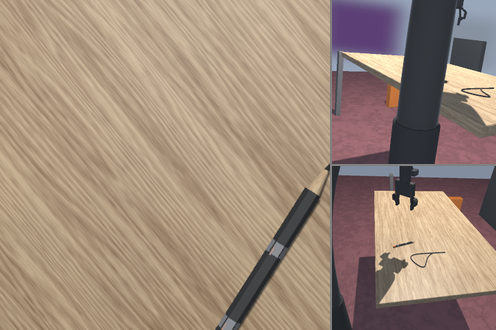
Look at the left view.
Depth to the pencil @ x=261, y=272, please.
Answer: 35.2 cm
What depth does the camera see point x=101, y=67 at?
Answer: 38.3 cm
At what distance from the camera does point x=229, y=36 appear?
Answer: 37.2 cm
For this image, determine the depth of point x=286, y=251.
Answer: 36.0 cm
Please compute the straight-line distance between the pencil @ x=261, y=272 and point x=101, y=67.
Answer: 15.3 cm
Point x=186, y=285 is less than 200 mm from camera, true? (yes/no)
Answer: no
